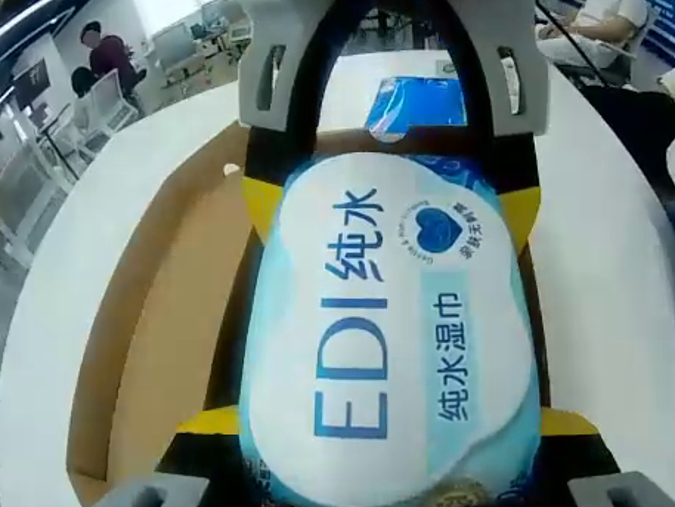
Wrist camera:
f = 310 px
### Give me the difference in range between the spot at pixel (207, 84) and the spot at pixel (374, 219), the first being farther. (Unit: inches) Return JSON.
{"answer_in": 112.8}

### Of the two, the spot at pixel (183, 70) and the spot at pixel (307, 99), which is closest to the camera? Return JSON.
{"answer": "spot at pixel (307, 99)"}

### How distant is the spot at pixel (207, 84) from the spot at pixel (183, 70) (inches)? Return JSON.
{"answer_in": 26.5}

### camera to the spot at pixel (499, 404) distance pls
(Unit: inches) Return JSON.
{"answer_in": 2.5}

